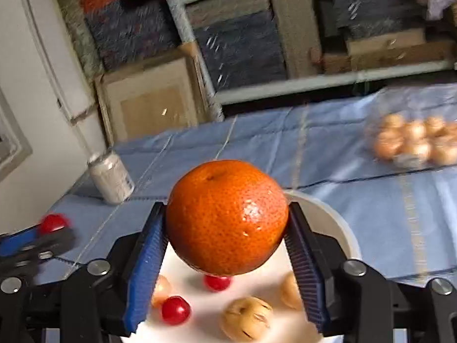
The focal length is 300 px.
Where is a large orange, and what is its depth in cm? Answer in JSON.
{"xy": [225, 219], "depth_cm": 9.6}
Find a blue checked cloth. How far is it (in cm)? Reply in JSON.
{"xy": [431, 232], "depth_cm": 26.3}
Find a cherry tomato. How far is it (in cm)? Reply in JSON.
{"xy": [176, 310], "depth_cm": 25.9}
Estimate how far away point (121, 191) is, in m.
0.52
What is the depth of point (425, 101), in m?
0.41
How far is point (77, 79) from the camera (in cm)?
154.6
